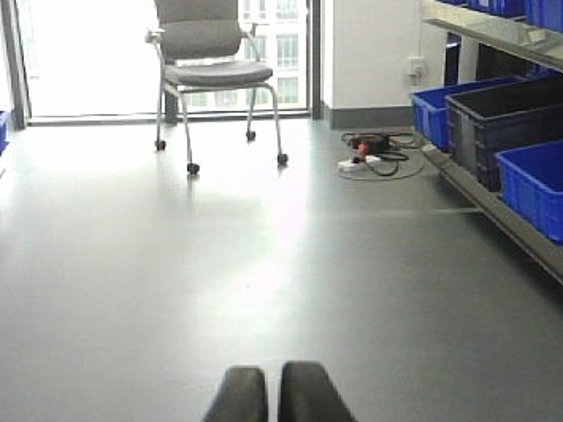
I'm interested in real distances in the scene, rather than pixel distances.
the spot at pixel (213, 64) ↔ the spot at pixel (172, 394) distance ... 2.30 m
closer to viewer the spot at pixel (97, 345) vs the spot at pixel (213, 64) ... The spot at pixel (97, 345)
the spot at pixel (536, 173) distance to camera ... 2.36 m
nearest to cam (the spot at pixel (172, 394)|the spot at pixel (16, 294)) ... The spot at pixel (172, 394)
